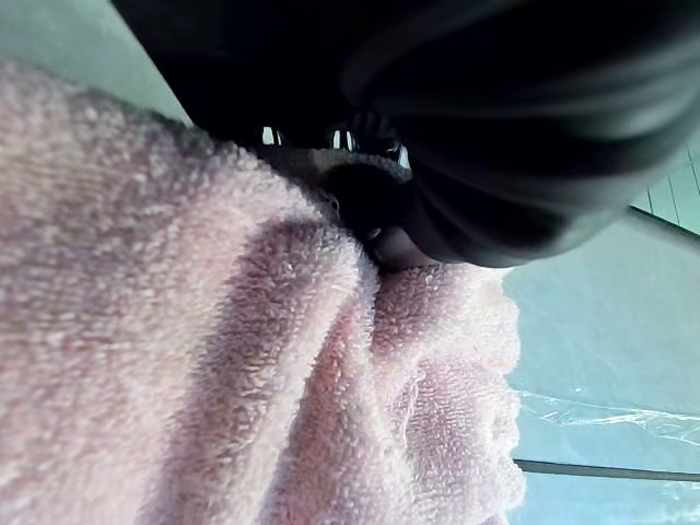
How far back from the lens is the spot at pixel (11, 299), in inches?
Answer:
It's 2.3in away.
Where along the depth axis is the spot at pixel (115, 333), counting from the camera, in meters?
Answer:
About 0.067m.
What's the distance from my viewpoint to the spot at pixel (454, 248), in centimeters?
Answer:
It's roughly 8.2cm from the lens.
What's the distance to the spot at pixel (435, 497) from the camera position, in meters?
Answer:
The camera is 0.091m from the spot at pixel (435, 497).
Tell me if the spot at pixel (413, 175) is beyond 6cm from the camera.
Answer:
yes
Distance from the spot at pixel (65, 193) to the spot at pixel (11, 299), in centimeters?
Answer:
2.1cm
